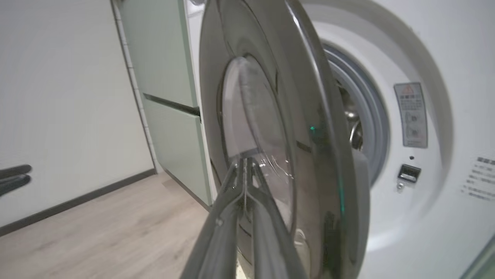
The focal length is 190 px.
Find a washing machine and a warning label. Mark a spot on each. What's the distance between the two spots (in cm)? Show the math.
Washing machine: pixel (396, 54), depth ~ 21.1 cm
Warning label: pixel (408, 91), depth ~ 21.4 cm
Offset across the image ~ 4.5 cm
Depth offset = 21.4 - 21.1 = 0.3 cm
Distance = sqrt(offset across the image**2 + depth offset**2) = sqrt(4.5**2 + 0.3**2) = 4.5 cm
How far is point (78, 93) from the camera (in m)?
1.04
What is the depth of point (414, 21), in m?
0.19
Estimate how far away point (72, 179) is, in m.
1.10
